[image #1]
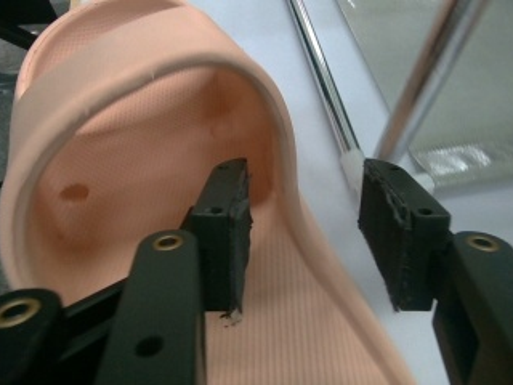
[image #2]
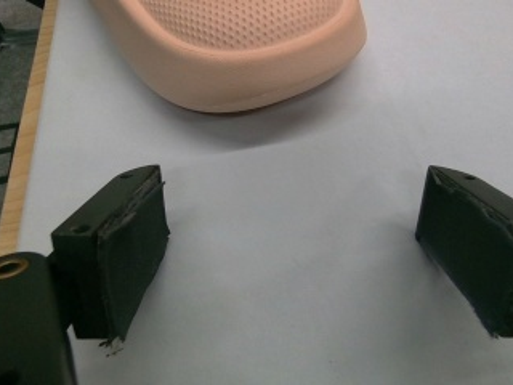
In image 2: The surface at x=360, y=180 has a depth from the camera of 4.6 inches.
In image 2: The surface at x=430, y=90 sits 5.3 inches from the camera.
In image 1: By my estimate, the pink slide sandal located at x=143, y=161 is 6.0 inches from the camera.
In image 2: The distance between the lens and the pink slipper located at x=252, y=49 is 4.2 inches.
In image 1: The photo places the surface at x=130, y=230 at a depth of 5.4 inches.
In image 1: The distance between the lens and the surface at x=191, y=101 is 6.3 inches.
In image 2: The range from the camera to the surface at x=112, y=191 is 3.3 inches.
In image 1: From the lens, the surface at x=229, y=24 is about 8.8 inches away.
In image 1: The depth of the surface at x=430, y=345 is 5.0 inches.
